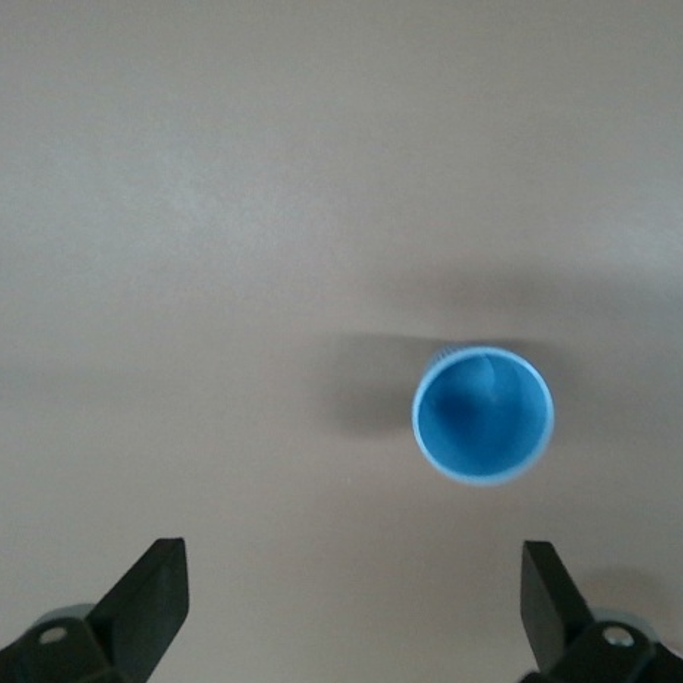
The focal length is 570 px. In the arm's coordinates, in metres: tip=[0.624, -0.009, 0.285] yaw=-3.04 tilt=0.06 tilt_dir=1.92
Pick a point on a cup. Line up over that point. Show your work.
Cup: pixel (483, 407)
Spot straight below the gripper: (370, 390)
Offset right in the picture ~ 0.085 m
Offset up in the picture ~ -0.015 m
Picture right, in the arm's axes = (cos(yaw), sin(yaw)) = (cos(-3.04), sin(-3.04)) = (-0.995, -0.101)
Picture up, in the arm's axes = (-sin(yaw), cos(yaw)) = (0.101, -0.995)
Move = offset right * picture right + offset up * picture up = 0.085 * (-0.995, -0.101) + (-0.015) * (0.101, -0.995) = (-0.086, 0.006) m
Goal = tip + move = (0.624, -0.009) + (-0.086, 0.006) = (0.538, -0.003) m
Length of the move = sqrt((-0.086)**2 + 0.006**2) = 0.086 m
Lined up before moving (within 0.02 m)? 0.086 >= 0.02, so no
